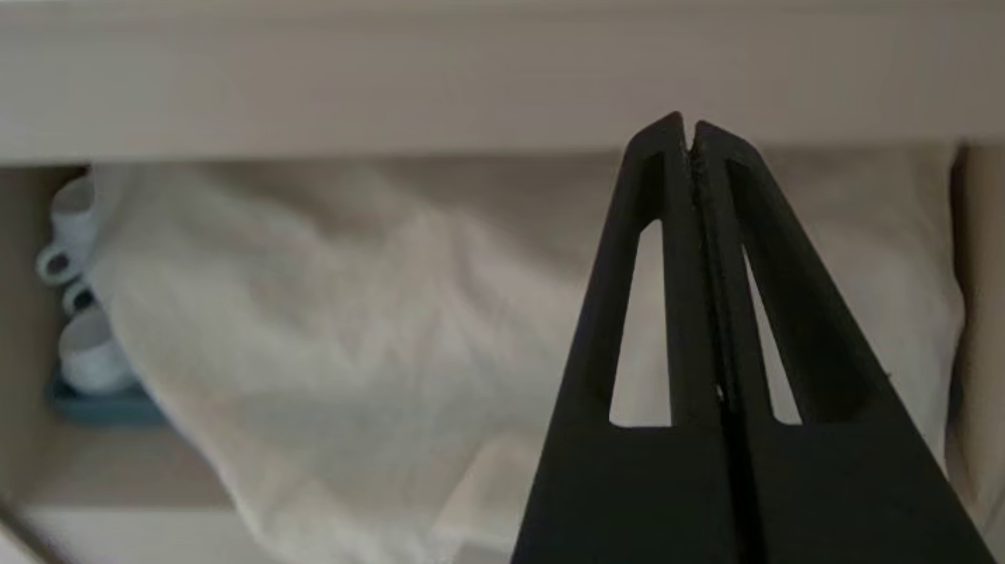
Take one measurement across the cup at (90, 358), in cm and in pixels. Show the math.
Actual size ~ 7.1 cm
Endpoints: (71, 320), (107, 393)
Size in pixels = sqrt((107 - 71)**2 + (393 - 320)**2) = 81 px
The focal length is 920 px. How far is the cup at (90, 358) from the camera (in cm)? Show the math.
Depth = focal length * actual size / size in pixels = 920 * 7.1 / 81 = 80.6 cm
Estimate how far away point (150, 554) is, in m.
0.81
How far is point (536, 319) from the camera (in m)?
0.69
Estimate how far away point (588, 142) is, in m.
0.47
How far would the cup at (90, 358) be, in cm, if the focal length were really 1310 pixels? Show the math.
Depth = focal length * actual size / size in pixels = 1310 * 7.1 / 81 = 114.8 cm
